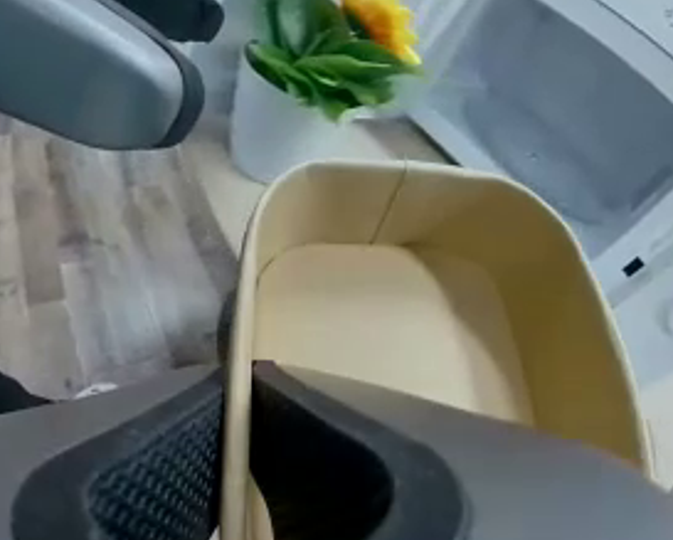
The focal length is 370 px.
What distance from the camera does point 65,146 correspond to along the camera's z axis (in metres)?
1.03

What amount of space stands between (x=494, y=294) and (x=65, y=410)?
0.519 feet

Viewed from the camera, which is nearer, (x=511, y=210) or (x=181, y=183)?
(x=511, y=210)

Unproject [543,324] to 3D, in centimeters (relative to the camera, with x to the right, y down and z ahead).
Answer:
(8.4, 2.4, 15.2)

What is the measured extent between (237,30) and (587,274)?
0.28 m

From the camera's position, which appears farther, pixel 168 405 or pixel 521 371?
pixel 521 371

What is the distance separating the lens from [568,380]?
0.14m

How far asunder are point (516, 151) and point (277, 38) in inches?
14.19

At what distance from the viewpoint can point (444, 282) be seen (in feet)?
0.52

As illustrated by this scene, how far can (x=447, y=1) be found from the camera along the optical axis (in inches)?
13.07

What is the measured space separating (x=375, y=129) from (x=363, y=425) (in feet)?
1.40

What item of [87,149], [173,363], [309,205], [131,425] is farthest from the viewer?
[87,149]

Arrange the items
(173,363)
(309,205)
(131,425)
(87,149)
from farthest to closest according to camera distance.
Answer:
(87,149) → (173,363) → (309,205) → (131,425)

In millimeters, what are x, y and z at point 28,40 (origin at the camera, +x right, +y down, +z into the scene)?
(-51, -37, 41)

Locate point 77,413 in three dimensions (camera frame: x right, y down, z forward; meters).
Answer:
(-0.053, 0.034, 0.069)

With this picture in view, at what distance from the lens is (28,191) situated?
0.88 metres

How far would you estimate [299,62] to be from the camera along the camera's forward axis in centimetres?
21.6

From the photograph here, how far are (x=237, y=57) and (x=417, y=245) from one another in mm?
229

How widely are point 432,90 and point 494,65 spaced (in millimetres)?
112

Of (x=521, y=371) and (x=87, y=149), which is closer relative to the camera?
(x=521, y=371)

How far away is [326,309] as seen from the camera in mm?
146

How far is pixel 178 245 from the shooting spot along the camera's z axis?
42.29 inches

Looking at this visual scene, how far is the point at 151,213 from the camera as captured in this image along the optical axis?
108.2 centimetres
